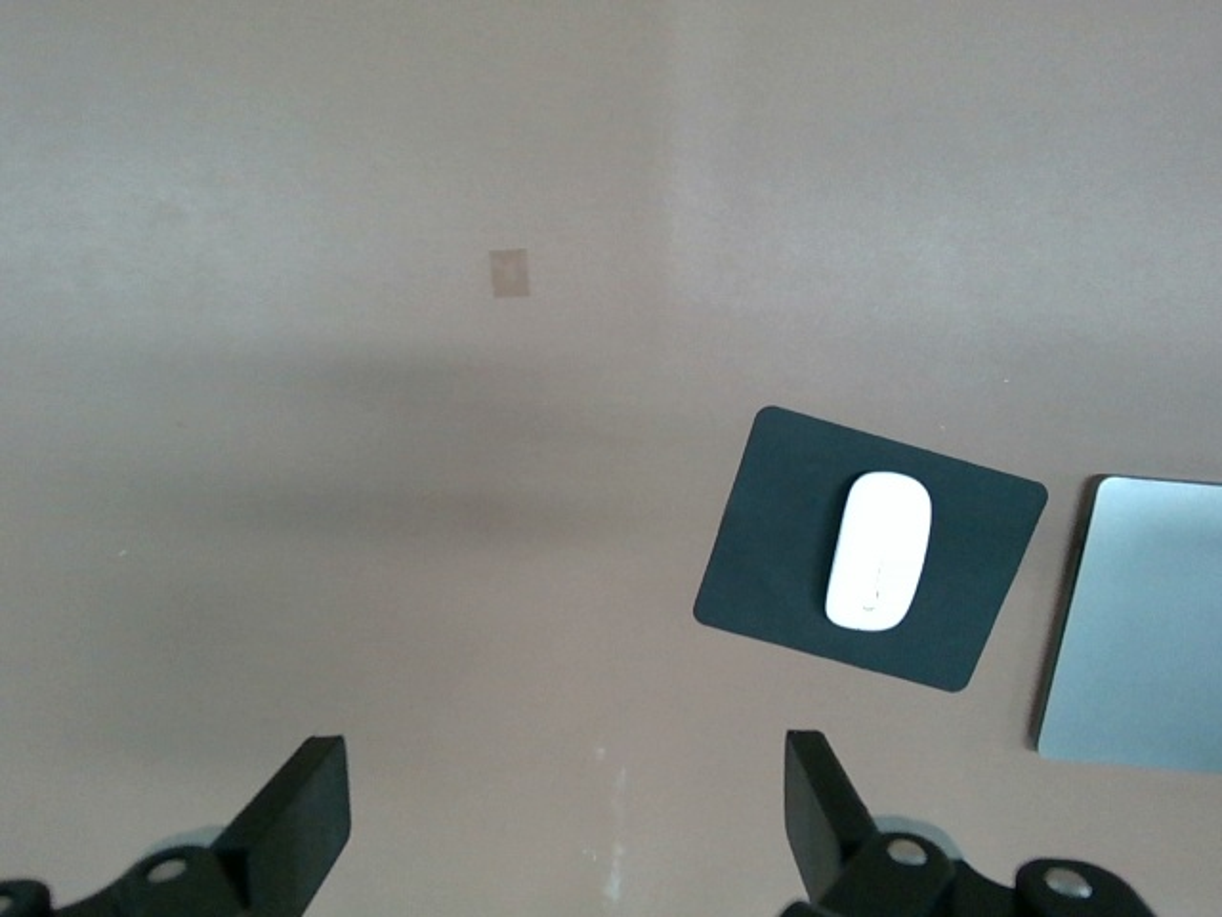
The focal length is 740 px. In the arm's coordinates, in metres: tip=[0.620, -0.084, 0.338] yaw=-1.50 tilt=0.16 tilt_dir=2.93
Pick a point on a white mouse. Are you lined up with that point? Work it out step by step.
White mouse: at (888, 514)
Spot straight below the gripper: (623, 437)
Gap right in the picture ≈ 0.174 m
Gap up in the picture ≈ -0.048 m
Picture right, in the arm's axes = (cos(yaw), sin(yaw)) = (cos(-1.50), sin(-1.50)) = (0.071, -0.997)
Picture up, in the arm's axes = (-sin(yaw), cos(yaw)) = (0.997, 0.071)
Move = gap right * picture right + gap up * picture up = 0.174 * (0.071, -0.997) + (-0.048) * (0.997, 0.071) = (-0.036, -0.177) m
New position = tip + move = (0.620, -0.084) + (-0.036, -0.177) = (0.584, -0.261) m
Distance to move = sqrt((-0.036)^2 + (-0.177)^2) = 0.181 m
Lined up (within 0.02 m)? 0.181 >= 0.02, so no
